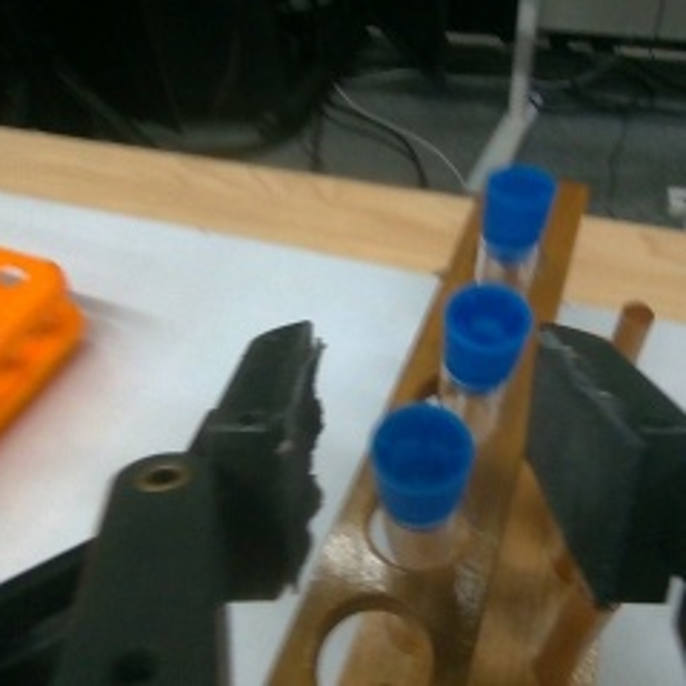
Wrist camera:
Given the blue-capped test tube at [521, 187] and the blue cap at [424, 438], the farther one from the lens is the blue-capped test tube.
